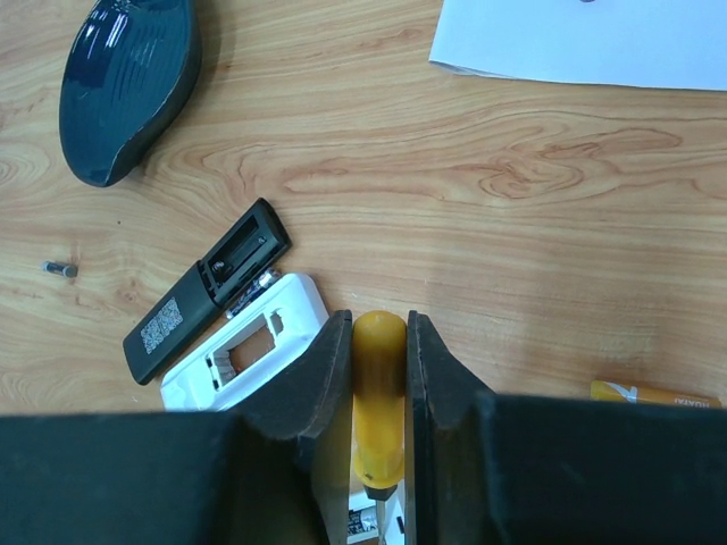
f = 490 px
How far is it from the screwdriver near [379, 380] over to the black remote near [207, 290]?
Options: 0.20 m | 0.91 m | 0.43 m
0.20 m

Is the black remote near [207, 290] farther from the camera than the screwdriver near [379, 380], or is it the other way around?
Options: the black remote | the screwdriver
the black remote

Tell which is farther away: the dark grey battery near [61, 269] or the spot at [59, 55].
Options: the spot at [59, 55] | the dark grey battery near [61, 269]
the spot at [59, 55]

